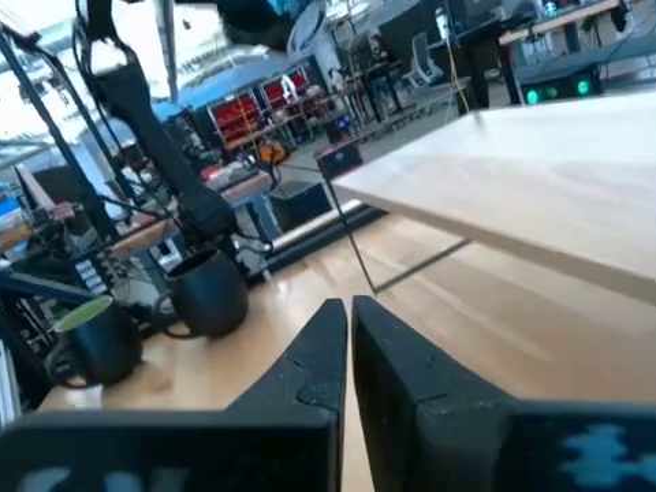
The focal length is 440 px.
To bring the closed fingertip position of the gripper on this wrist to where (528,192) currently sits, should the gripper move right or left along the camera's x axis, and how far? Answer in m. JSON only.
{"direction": "right", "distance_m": 0.110}

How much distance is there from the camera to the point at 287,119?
4.302 metres

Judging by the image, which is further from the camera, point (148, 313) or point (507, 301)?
point (148, 313)

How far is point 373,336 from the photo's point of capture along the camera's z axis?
85mm

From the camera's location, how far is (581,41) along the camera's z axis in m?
3.279

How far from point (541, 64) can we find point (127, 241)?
3305 mm

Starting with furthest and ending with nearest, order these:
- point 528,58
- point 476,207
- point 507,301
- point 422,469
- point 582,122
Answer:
point 528,58
point 507,301
point 582,122
point 476,207
point 422,469

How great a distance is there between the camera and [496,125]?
439 millimetres

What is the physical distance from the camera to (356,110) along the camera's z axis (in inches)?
169.05

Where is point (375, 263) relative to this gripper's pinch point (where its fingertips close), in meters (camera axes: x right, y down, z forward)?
(0.060, 0.005, 0.519)

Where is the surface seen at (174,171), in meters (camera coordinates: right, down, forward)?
(-0.251, -0.122, 0.714)

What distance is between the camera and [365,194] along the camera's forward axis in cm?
41.3

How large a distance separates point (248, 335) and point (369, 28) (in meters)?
4.041

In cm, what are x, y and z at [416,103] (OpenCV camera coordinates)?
(79.3, -129.3, 407.0)

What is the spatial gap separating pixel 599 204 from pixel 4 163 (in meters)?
4.783

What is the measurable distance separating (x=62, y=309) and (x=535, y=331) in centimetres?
69.4

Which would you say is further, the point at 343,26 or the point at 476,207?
the point at 343,26

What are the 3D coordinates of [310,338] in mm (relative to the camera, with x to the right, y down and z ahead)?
(-3, 17, 83)

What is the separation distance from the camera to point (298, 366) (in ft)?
0.234

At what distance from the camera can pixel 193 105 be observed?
3973 mm

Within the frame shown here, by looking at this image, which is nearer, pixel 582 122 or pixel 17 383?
pixel 582 122

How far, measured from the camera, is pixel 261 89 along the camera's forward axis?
165.14 inches

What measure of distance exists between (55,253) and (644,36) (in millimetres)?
3790

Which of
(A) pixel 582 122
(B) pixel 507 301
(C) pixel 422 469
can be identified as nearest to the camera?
(C) pixel 422 469

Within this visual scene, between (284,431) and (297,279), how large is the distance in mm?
661

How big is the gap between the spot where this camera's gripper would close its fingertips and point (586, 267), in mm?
120

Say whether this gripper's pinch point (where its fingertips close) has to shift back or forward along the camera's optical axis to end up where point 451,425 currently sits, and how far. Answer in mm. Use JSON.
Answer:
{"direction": "back", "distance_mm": 56}
